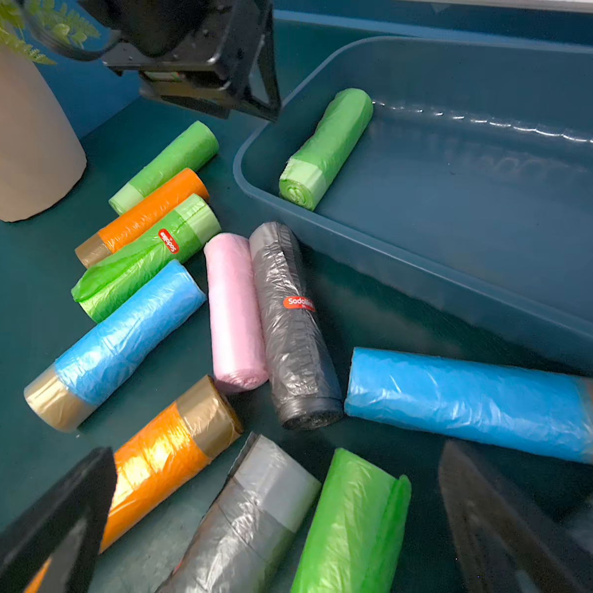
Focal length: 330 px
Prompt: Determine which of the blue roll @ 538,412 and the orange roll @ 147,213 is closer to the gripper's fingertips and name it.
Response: The blue roll.

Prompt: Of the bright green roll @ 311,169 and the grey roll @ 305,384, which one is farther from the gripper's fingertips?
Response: The bright green roll.

